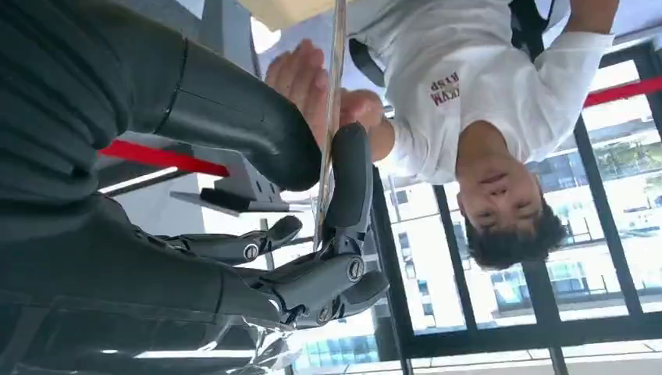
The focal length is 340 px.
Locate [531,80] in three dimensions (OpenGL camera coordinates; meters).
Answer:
(0.413, 0.226, -0.692)

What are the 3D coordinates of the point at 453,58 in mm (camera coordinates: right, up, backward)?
(260, 281, -720)

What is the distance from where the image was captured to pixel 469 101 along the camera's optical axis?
0.726m

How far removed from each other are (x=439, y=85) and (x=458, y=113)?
0.074 m

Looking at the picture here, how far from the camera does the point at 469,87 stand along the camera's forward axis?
2.377 feet

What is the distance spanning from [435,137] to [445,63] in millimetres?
160

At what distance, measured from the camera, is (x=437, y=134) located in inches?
29.67

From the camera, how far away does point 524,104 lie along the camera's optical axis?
0.698 meters

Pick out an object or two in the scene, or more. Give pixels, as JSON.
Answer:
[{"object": "thin card", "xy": [337, 47]}]

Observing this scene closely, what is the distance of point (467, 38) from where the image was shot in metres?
0.722

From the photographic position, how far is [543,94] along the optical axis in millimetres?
687

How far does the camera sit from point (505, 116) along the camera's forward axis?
2.312 feet

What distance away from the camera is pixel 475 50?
709 mm
